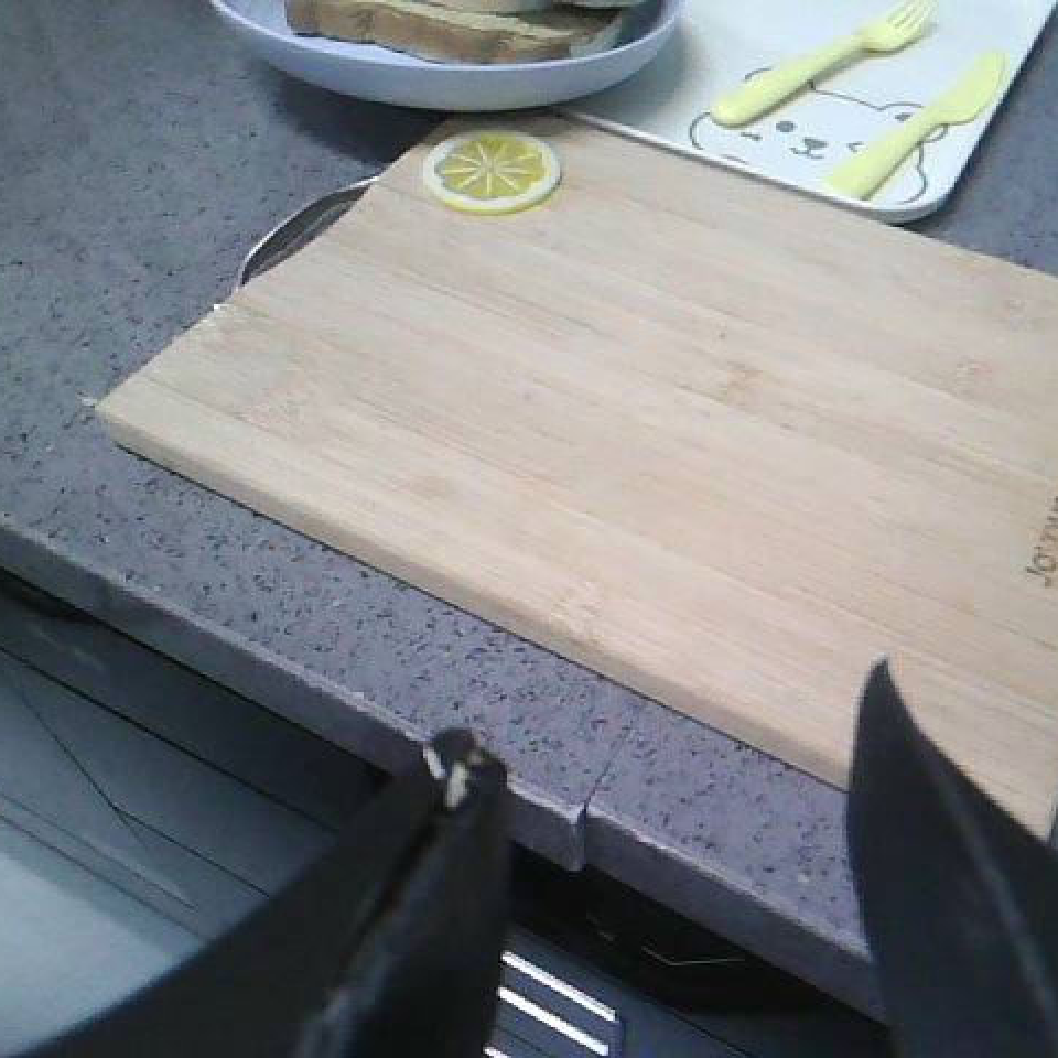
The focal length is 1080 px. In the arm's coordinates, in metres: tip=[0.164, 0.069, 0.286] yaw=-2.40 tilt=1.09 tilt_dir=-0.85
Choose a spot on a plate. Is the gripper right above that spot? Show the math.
Plate: at (364, 71)
Spot straight below the gripper: below the image
Error right in the image ~ -0.117 m
Error up in the image ~ 0.387 m
Image right, in the arm's axes = (cos(yaw), sin(yaw)) = (cos(-2.40), sin(-2.40)) = (-0.737, -0.675)
Image up, in the arm's axes = (-sin(yaw), cos(yaw)) = (0.675, -0.737)
Move = error right * image right + error up * image up = -0.117 * (-0.737, -0.675) + 0.387 * (0.675, -0.737) = (0.347, -0.206) m
Goal = tip + move = (0.164, 0.069) + (0.347, -0.206) = (0.511, -0.137) m
Distance to move = sqrt(0.347**2 + (-0.206)**2) = 0.404 m
Lined up (within 0.02 m)? 0.404 >= 0.02, so no
